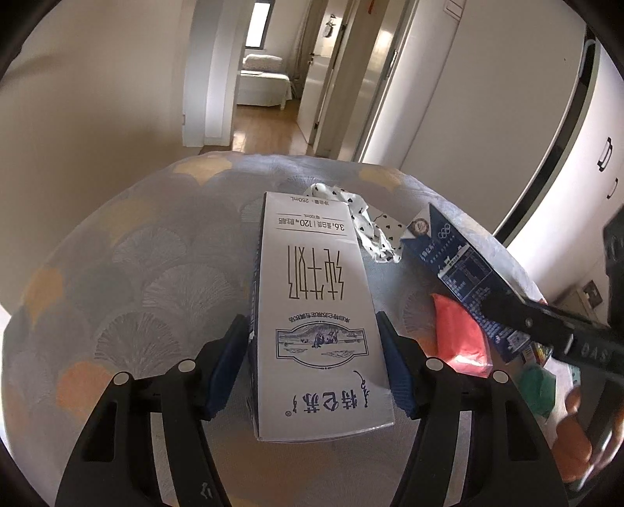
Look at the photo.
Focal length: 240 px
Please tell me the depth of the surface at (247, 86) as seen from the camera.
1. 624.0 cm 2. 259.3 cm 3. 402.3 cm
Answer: 2.
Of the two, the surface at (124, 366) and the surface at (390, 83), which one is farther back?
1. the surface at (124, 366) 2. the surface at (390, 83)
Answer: 2.
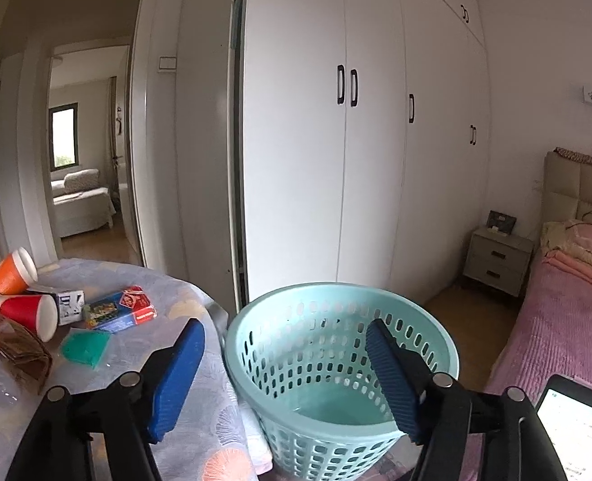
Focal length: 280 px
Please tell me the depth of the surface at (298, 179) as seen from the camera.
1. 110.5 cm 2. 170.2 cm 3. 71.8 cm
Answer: 3.
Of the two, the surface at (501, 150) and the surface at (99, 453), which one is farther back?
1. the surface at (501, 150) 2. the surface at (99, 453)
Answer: 1.
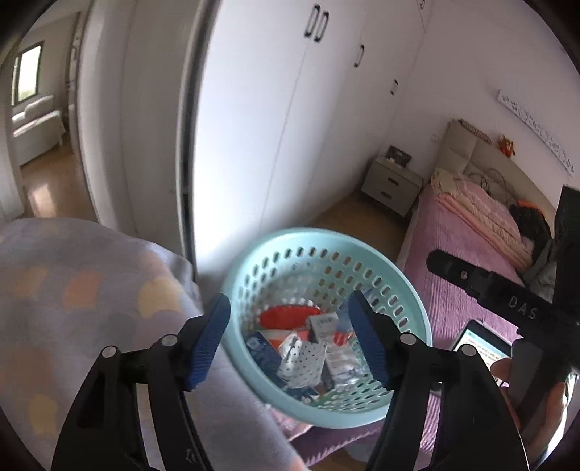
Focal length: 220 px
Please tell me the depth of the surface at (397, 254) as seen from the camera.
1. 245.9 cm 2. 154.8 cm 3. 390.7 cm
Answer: 2.
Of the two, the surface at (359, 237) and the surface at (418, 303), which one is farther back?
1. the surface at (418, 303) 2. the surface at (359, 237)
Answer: 2.
